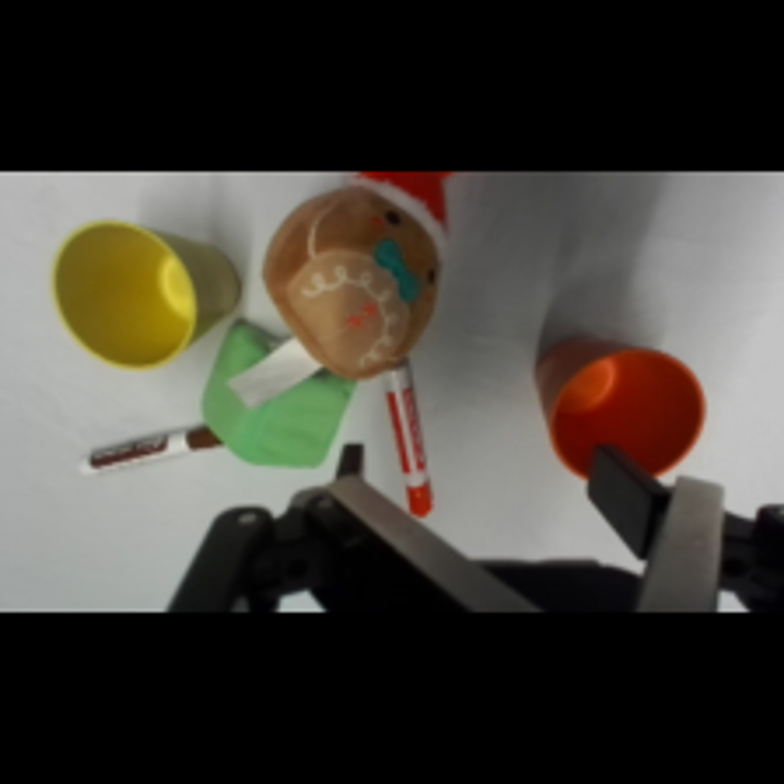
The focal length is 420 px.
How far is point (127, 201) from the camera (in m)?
0.280
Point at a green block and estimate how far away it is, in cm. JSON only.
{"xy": [274, 407], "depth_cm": 27.2}
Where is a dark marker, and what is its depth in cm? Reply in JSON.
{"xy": [148, 453], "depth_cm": 32.1}
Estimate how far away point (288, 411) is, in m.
0.279
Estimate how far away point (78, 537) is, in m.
0.372
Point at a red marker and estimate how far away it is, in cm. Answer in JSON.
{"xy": [407, 442], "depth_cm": 30.3}
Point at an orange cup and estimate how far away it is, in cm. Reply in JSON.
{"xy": [628, 411], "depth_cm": 27.4}
